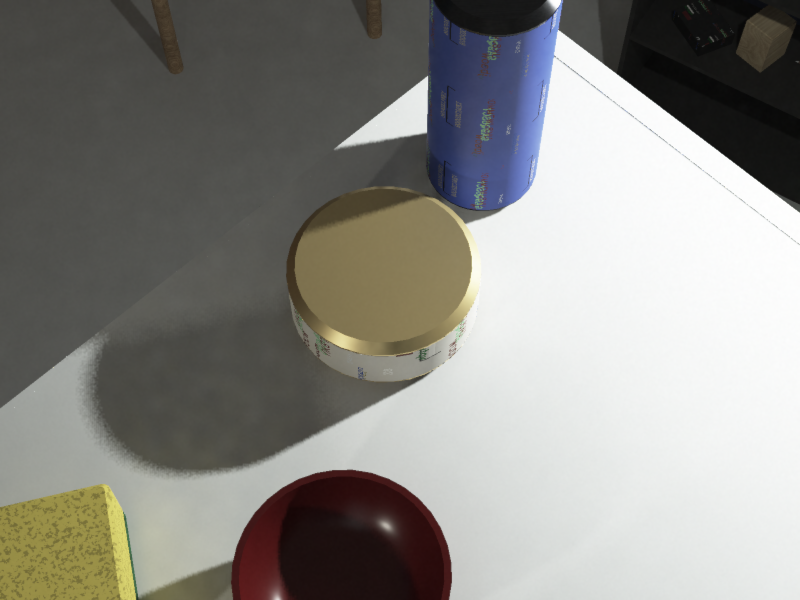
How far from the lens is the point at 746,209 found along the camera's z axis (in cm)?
61.8

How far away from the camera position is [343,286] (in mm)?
559

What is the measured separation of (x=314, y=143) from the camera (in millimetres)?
2359

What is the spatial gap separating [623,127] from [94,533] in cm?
31.8

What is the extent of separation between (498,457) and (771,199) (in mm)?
187

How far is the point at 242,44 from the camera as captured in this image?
246.9 centimetres

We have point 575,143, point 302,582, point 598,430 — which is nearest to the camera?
point 302,582

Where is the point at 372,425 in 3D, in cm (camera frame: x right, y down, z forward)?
(-1.2, 5.4, 56.6)

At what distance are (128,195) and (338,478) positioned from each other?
185.4 cm

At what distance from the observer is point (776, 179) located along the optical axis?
2.306 m

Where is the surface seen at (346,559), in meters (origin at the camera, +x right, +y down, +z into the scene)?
(-0.022, 0.106, 0.533)

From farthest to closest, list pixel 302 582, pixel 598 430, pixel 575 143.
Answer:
pixel 575 143 > pixel 598 430 > pixel 302 582

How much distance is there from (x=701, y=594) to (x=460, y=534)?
101 mm

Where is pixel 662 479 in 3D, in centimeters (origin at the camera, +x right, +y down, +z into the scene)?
(11.1, 7.6, 55.4)

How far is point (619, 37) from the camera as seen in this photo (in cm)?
247.2

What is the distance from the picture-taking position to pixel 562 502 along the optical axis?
549 mm

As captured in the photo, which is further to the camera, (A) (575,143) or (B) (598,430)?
(A) (575,143)

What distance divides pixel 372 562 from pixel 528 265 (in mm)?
159

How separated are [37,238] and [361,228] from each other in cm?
180.1

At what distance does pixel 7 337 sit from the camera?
2.173 metres

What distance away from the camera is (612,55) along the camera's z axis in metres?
2.451

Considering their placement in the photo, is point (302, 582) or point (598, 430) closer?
point (302, 582)

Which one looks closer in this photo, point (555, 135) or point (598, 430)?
point (598, 430)
